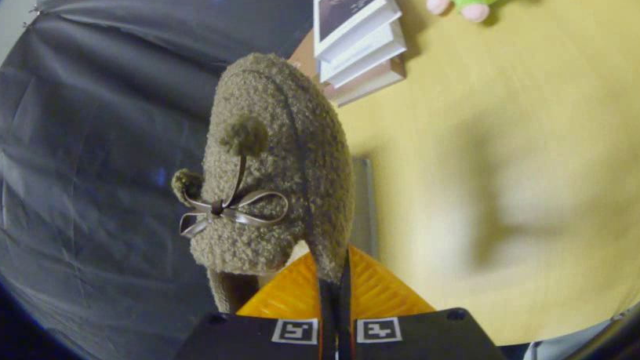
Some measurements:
point (x=299, y=266) distance from viewpoint (cm) = 12.7
point (x=399, y=73) vs point (x=496, y=49) depth delta (cm) = 12.4
farther from viewpoint point (x=135, y=88) vs point (x=529, y=106) = point (x=135, y=88)
point (x=166, y=295) distance from lens (cm) = 73.8
point (x=529, y=106) to point (x=299, y=266) dist (cm) = 31.2
point (x=297, y=14) depth (cm) = 72.7
Euclidean point (x=297, y=14)–point (x=399, y=73) (cm) = 62.0
true distance point (x=135, y=88) to point (x=166, y=295) (cm) = 89.7
